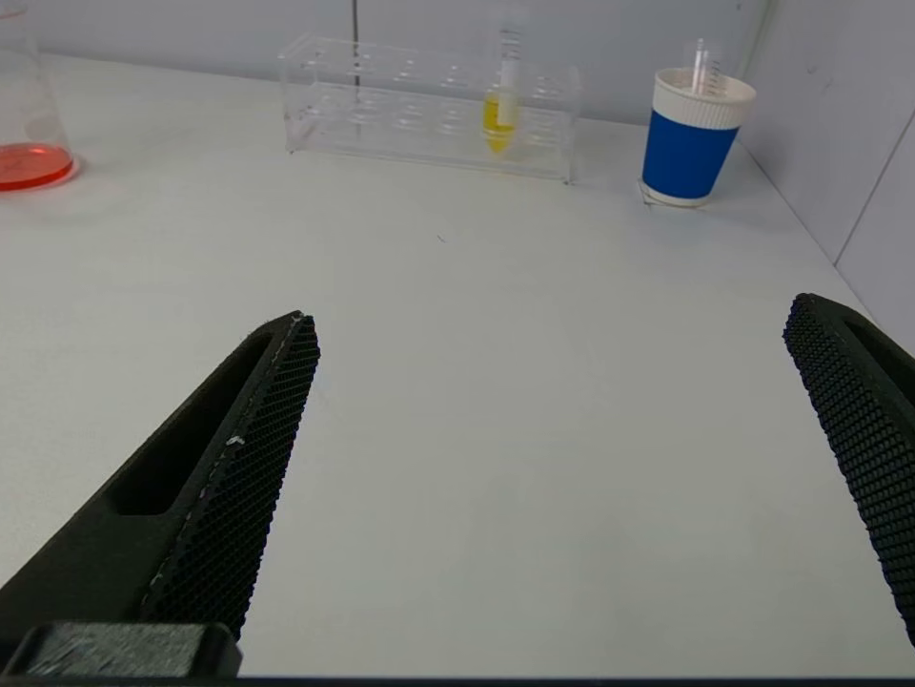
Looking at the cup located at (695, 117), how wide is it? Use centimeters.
about 6.3 cm

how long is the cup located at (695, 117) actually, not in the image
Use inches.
about 3.6 in

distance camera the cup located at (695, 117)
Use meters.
about 0.459 m

